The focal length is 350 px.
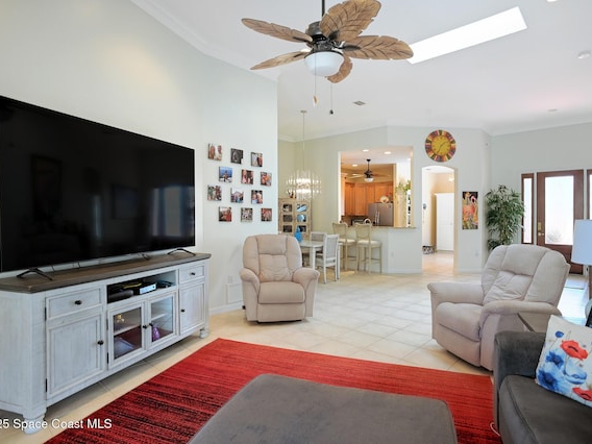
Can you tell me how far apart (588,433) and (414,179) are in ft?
21.8

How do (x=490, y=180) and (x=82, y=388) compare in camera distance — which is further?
(x=490, y=180)

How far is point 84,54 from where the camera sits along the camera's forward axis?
2.87 meters

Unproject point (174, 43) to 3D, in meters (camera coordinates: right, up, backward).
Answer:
(-1.33, 1.96, -3.86)

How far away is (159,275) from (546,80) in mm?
5953

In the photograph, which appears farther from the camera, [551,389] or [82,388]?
[82,388]

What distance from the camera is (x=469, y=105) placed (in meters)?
6.36

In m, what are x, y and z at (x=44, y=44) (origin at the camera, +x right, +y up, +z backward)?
(-1.83, 1.30, -2.58)

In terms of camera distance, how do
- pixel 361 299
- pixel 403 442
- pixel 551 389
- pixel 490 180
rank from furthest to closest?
pixel 490 180 → pixel 361 299 → pixel 551 389 → pixel 403 442

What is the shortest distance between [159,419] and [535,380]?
217cm

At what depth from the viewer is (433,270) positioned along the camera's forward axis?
26.2 ft

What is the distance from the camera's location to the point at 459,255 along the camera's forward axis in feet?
25.2

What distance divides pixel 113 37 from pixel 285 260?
290 centimetres

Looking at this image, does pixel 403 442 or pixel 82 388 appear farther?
pixel 82 388

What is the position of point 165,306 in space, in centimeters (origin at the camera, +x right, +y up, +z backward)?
(-118, -76, -316)

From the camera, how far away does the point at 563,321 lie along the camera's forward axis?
1.77 meters

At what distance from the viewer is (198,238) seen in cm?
419

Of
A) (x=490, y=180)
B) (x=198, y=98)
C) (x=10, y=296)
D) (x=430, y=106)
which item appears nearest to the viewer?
(x=10, y=296)

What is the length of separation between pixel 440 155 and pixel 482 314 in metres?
5.52

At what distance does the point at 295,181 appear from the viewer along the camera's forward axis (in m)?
7.94

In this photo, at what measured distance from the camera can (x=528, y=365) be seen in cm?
181

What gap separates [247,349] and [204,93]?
305 cm

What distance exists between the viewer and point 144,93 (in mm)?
3467
